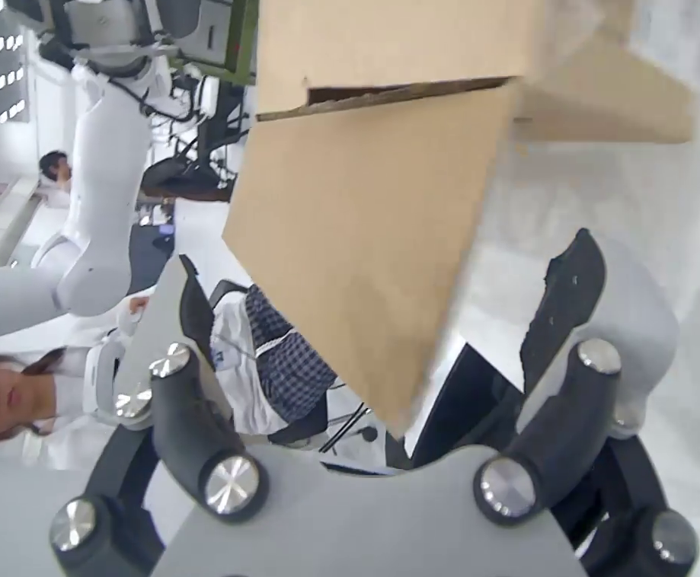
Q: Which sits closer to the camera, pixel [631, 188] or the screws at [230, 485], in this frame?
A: screws at [230, 485]
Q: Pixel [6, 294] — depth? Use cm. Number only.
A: 50.1
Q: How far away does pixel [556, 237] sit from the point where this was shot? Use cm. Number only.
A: 26.4
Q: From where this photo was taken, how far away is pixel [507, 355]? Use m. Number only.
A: 0.323
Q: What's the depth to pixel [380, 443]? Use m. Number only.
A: 1.636
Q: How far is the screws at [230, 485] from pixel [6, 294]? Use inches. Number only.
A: 24.3
